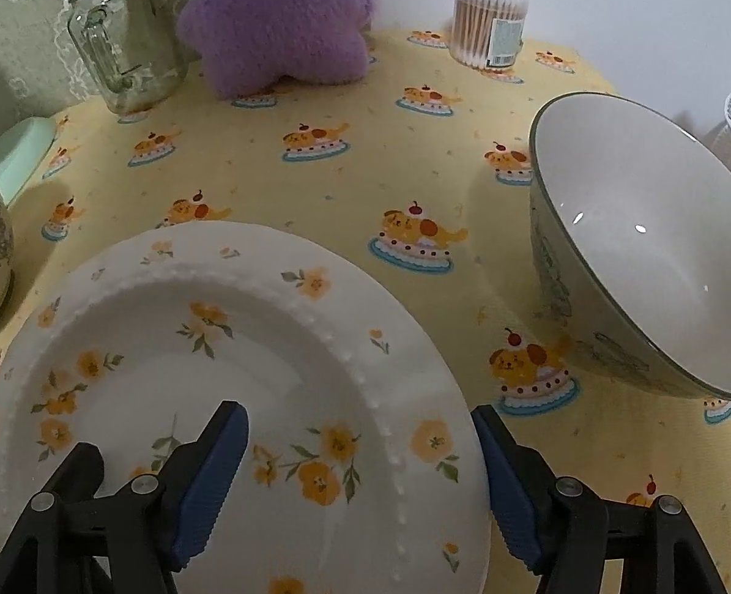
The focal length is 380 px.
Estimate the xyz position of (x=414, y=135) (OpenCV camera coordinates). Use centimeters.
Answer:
(2.8, -9.2, 20.0)

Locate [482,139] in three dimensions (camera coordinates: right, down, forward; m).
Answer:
(0.068, -0.092, 0.198)

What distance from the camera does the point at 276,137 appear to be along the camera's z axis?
204mm

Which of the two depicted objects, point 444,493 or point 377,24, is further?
point 377,24

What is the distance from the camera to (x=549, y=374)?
5.28 inches

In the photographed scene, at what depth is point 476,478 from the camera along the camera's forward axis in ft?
0.293

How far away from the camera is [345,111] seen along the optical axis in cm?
21.4

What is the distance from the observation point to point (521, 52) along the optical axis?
0.868 feet

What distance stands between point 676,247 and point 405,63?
0.730 ft

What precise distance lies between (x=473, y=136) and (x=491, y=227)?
69 mm

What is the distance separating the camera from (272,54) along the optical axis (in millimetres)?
202

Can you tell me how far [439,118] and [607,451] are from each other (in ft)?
0.651

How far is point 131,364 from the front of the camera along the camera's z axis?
0.422 ft

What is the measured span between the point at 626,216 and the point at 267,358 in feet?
0.518

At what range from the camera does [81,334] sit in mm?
123

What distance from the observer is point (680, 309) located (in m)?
0.122

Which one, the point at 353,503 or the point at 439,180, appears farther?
the point at 439,180

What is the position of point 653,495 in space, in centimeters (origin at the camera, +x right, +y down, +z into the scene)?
(12.0, 8.0, 10.5)

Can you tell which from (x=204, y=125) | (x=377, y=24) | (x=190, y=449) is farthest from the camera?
(x=377, y=24)

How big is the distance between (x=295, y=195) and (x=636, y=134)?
16.2 cm

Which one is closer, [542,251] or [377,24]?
[542,251]

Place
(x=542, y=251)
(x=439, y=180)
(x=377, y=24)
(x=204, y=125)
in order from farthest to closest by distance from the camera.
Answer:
(x=377, y=24) > (x=204, y=125) > (x=439, y=180) > (x=542, y=251)

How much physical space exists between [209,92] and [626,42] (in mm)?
438
